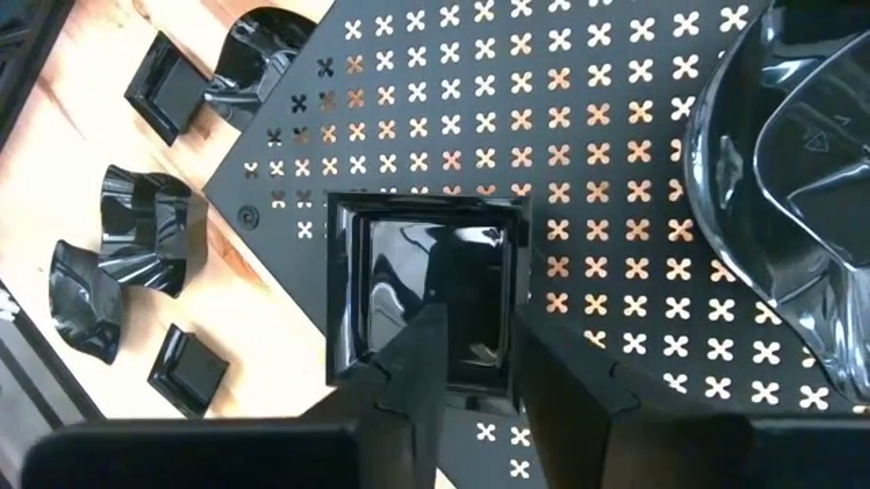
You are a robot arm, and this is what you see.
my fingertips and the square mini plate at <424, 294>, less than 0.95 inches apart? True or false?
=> False
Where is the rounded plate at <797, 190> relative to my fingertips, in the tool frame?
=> 3.1 inches right, then 1.2 inches up, then 0.5 inches forward
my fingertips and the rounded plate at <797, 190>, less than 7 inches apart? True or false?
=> True
